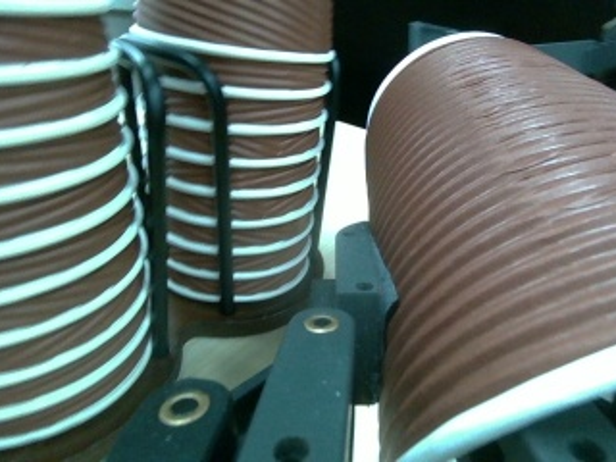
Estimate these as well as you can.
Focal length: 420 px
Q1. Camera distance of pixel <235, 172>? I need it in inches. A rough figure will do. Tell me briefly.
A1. Around 7 inches.

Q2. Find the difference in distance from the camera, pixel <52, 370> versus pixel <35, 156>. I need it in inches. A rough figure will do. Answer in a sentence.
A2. Depth difference is 1 inch.

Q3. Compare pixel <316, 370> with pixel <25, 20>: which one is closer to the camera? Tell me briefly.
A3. Going with pixel <316, 370>.

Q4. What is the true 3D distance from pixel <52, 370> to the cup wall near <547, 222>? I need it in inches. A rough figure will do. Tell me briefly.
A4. Just about 6 inches.

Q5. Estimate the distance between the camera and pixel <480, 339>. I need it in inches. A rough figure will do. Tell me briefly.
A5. Close to 2 inches.

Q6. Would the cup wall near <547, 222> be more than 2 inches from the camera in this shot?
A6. Yes

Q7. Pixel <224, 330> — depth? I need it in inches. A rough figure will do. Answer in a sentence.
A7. It's 8 inches away.

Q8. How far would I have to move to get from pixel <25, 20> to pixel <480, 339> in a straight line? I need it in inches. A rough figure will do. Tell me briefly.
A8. approx 5 inches

